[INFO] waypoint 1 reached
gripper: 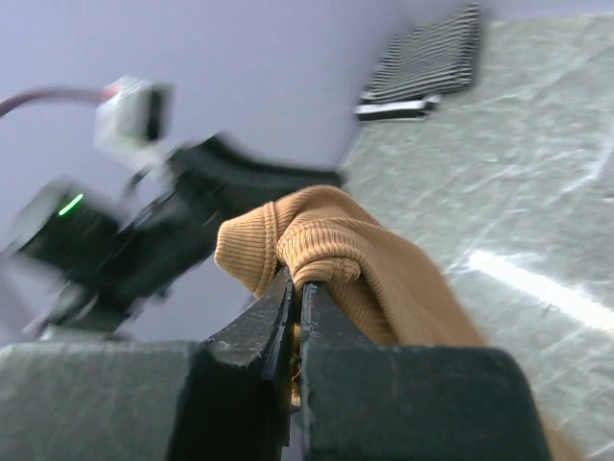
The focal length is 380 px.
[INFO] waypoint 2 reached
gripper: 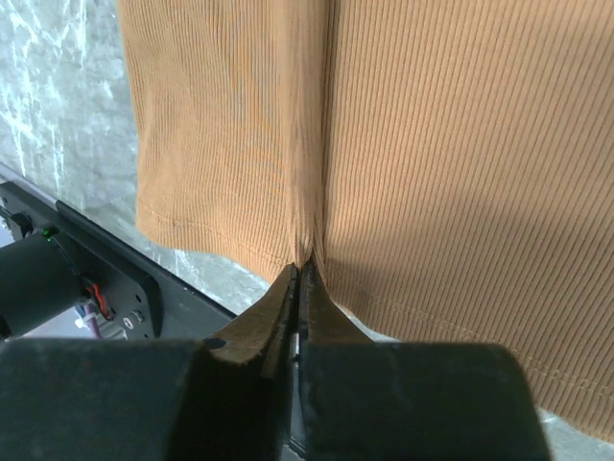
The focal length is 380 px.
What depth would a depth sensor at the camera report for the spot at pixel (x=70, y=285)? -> 272 mm
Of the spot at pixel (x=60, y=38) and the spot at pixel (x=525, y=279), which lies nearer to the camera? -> the spot at pixel (x=525, y=279)
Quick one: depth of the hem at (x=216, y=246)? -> 184 mm
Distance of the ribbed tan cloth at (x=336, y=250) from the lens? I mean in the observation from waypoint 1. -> 130 mm
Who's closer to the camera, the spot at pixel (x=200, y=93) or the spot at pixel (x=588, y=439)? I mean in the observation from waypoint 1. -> the spot at pixel (x=588, y=439)
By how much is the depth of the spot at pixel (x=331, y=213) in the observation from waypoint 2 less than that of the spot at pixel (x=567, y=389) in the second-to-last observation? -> 304 mm
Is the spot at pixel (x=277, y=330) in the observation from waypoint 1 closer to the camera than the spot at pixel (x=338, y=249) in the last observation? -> yes
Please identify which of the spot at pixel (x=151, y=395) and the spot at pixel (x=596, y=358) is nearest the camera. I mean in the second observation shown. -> the spot at pixel (x=151, y=395)
